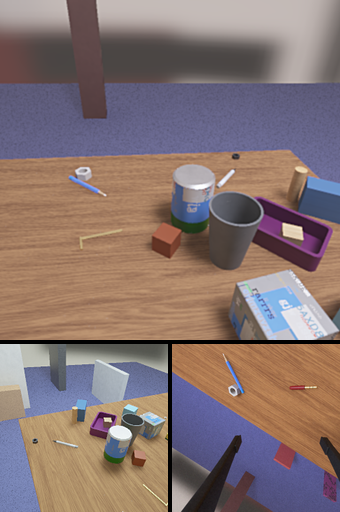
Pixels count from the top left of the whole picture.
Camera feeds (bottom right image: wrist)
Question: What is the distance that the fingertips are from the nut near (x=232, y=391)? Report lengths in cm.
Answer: 31.7 cm away.

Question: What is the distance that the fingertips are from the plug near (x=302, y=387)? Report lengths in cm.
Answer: 20.3 cm away.

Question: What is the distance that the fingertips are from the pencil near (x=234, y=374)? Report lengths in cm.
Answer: 29.8 cm away.

